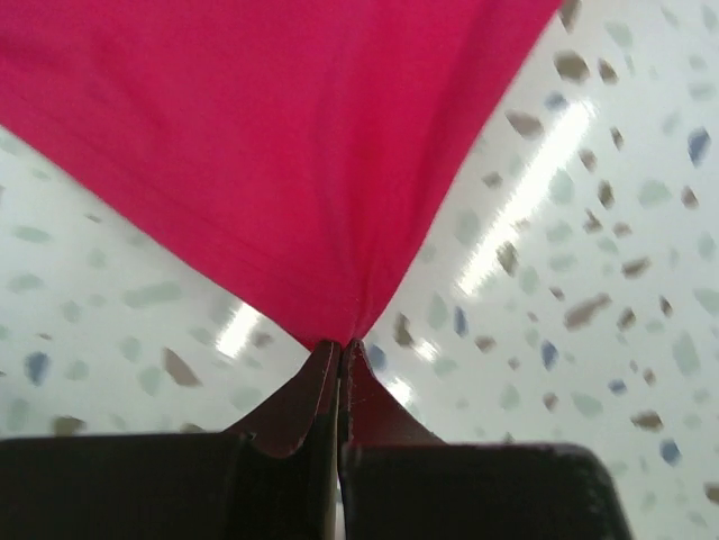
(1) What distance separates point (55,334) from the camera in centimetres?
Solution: Approx. 24.3 cm
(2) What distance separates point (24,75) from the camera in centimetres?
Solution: Approx. 22.2 cm
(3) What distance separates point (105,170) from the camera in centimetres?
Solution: Approx. 23.1 cm
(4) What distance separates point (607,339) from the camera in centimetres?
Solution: Approx. 26.1 cm
